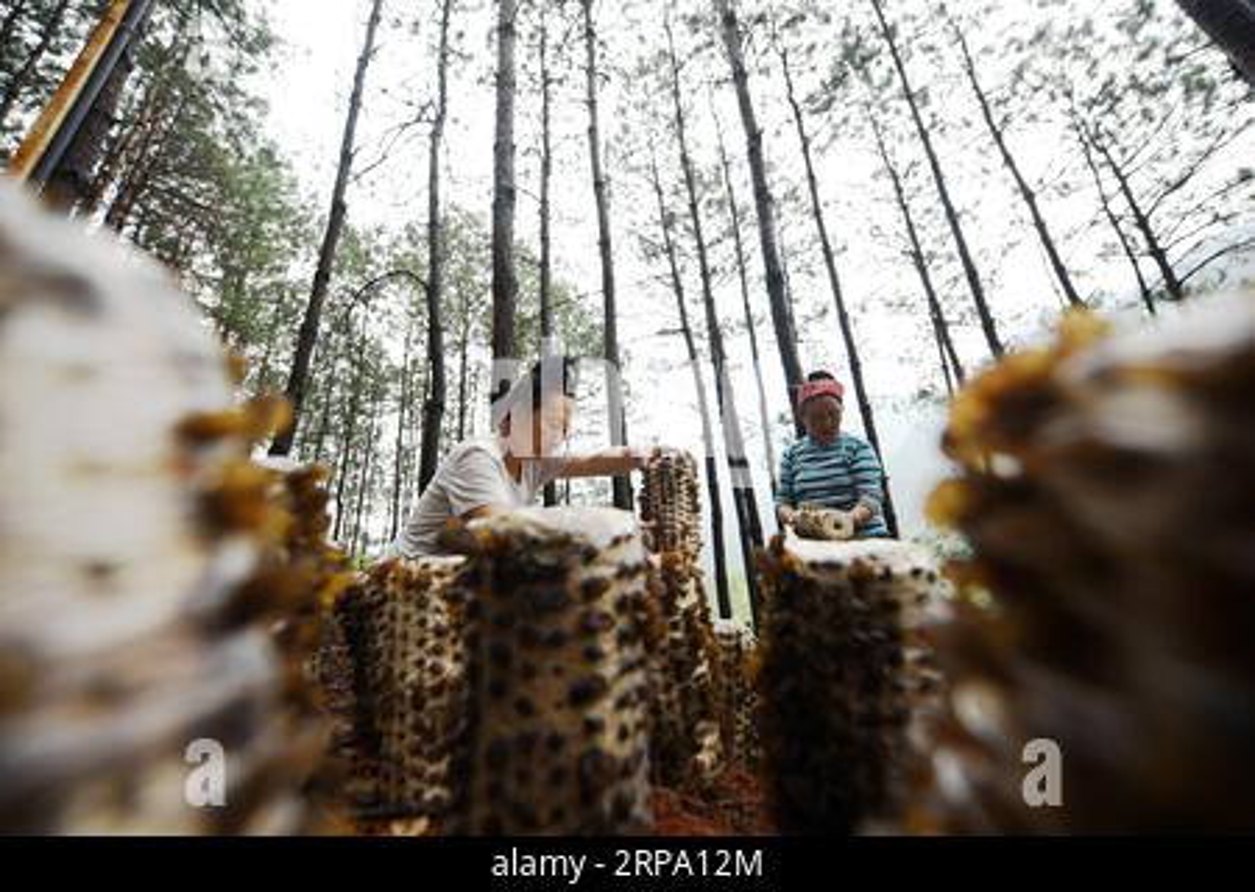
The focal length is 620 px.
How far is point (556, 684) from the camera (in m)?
0.854
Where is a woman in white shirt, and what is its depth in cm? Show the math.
Position in the image: (511, 461)
Edges: (391, 547), (573, 413)
Apparent span = √((573 − 391)² + (547 − 413)²) = 226 px
Physical span ≈ 64.1 cm
Distance = focal length × physical span / apparent span = 620 × 64.1 / 226 = 175.8 cm
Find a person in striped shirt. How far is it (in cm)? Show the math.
Position in the image: (832, 464)
Edges: (807, 377), (854, 536)
Apparent span = √((854 − 807)² + (536 − 377)²) = 166 px
Physical span ≈ 63.8 cm
Distance = focal length × physical span / apparent span = 620 × 63.8 / 166 = 238.3 cm
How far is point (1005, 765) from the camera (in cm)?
60.3
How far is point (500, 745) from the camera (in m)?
0.845
